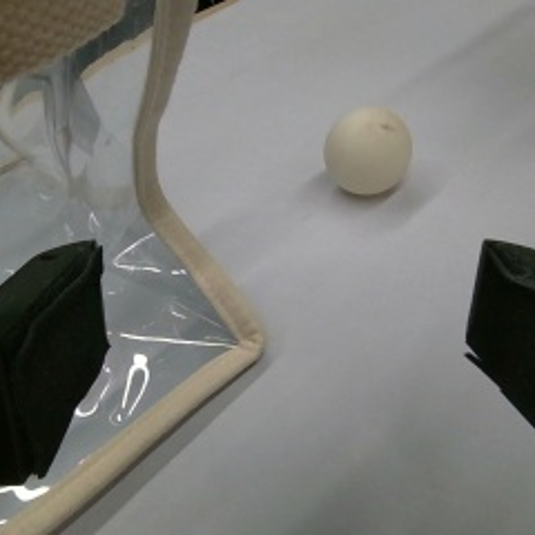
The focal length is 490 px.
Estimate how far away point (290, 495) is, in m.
0.142
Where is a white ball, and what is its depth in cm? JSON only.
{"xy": [366, 150], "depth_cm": 21.1}
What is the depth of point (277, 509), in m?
0.139
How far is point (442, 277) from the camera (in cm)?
19.2
